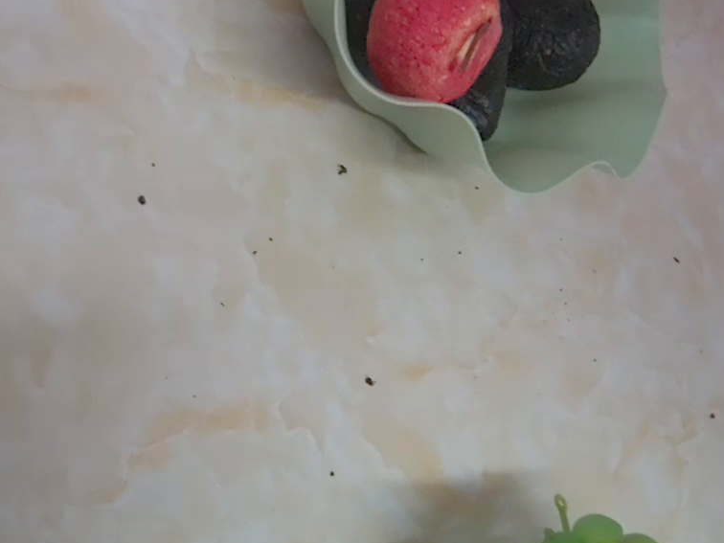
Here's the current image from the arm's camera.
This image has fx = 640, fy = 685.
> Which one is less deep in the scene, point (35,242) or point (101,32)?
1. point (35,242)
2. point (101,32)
1
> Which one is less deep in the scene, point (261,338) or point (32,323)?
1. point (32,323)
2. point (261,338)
1
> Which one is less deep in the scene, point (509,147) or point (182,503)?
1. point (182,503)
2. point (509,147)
1
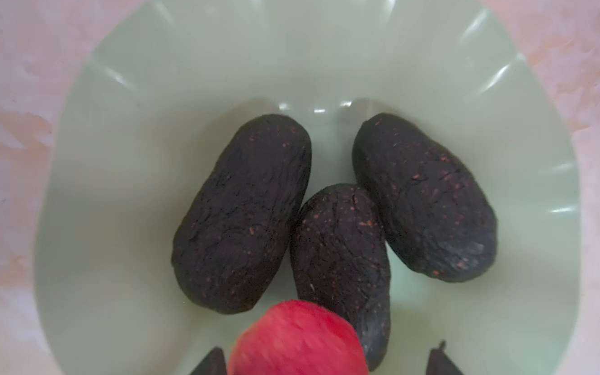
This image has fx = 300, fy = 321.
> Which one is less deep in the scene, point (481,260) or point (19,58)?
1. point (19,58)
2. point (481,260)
2
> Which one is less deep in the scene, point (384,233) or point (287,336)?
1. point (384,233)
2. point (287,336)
2
